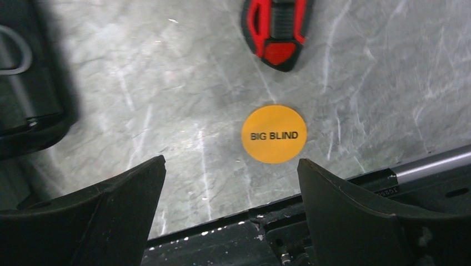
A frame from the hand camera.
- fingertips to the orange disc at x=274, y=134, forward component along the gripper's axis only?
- roughly 1.2 inches
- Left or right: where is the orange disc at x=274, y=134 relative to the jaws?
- right
